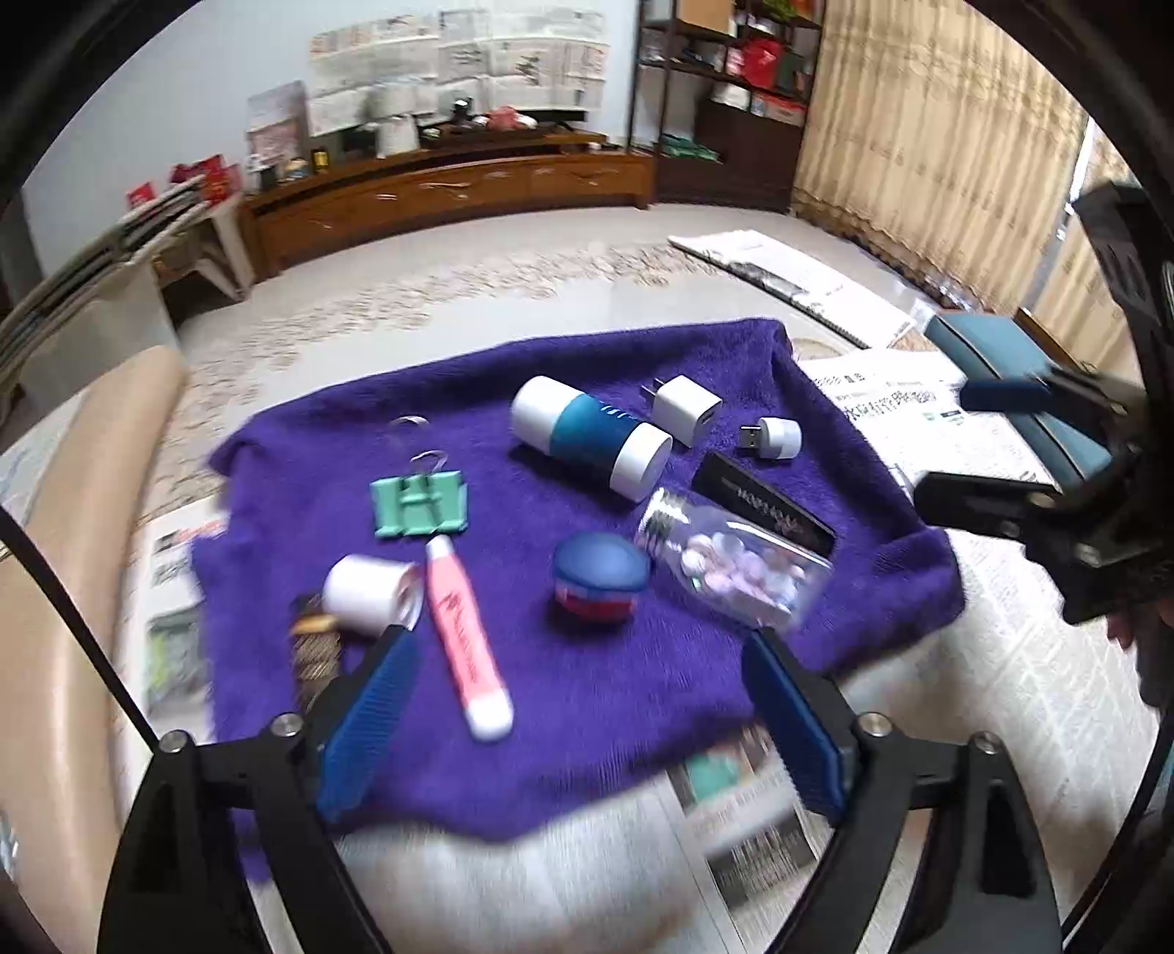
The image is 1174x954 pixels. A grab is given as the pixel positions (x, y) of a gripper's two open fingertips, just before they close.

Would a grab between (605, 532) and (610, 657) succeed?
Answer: Yes

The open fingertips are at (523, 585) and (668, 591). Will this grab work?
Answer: Yes

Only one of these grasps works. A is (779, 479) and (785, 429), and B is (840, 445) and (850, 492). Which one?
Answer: A

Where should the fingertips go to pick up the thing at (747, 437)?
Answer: [[745, 414], [804, 481]]

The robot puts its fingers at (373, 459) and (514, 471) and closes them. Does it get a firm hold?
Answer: No

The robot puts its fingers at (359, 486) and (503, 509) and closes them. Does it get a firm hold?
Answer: Yes

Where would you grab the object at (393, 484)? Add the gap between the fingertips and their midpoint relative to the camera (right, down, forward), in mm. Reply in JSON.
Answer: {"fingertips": [[363, 506], [484, 505]], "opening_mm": 63, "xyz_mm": [-77, -2, 208]}

